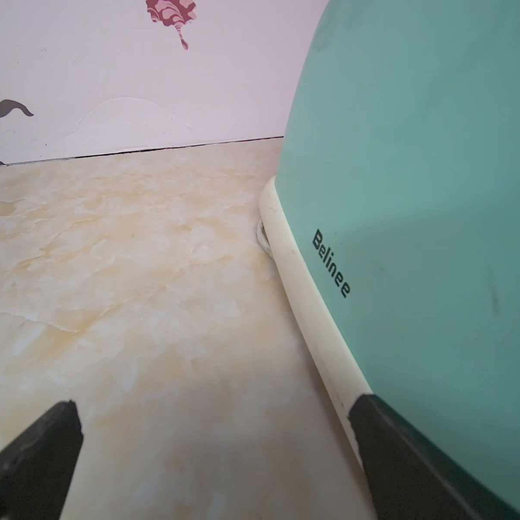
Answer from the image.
distance camera to the mint-green toaster @ [486, 202] ... 8.8 cm
horizontal and vertical fingertip correction for the mint-green toaster @ [486, 202] ... 8.1 cm right, 6.0 cm up
